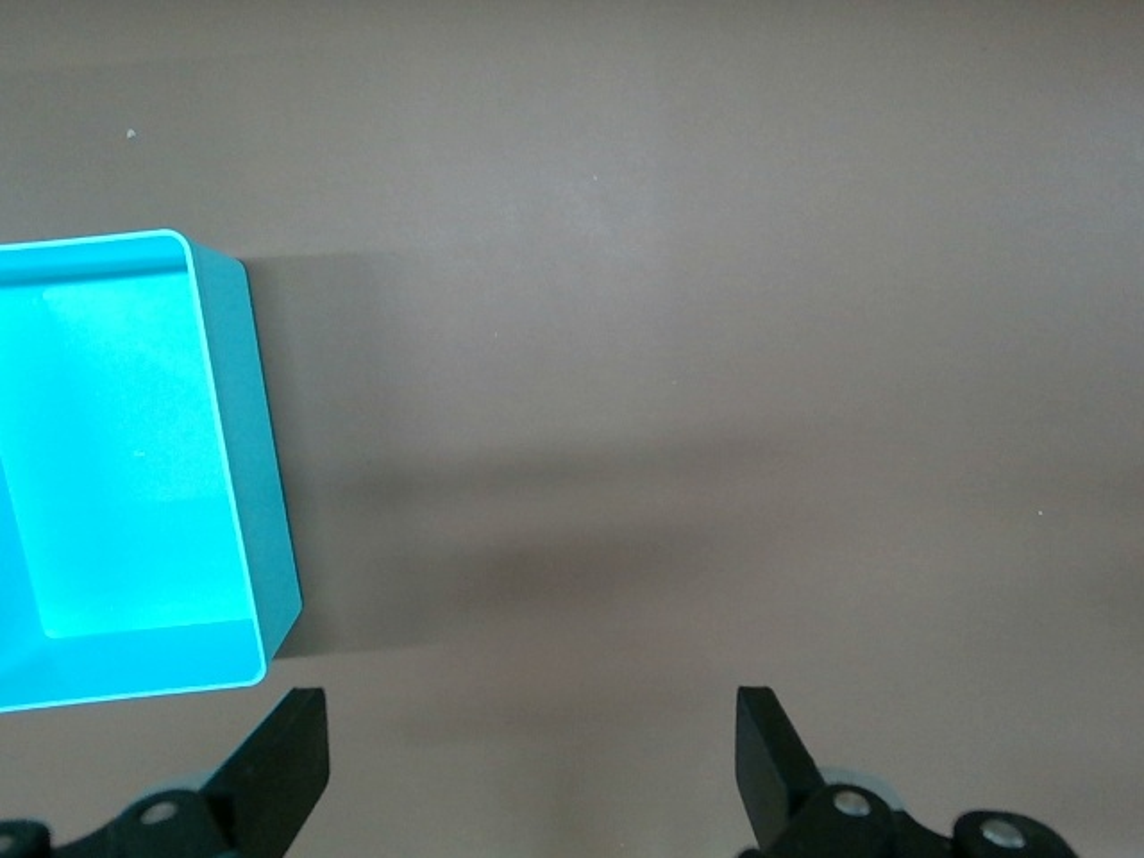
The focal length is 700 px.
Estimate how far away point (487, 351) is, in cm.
55.9
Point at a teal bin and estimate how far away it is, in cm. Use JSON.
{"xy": [251, 465], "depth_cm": 51.2}
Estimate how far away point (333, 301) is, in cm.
54.8
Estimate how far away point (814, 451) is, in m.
0.582
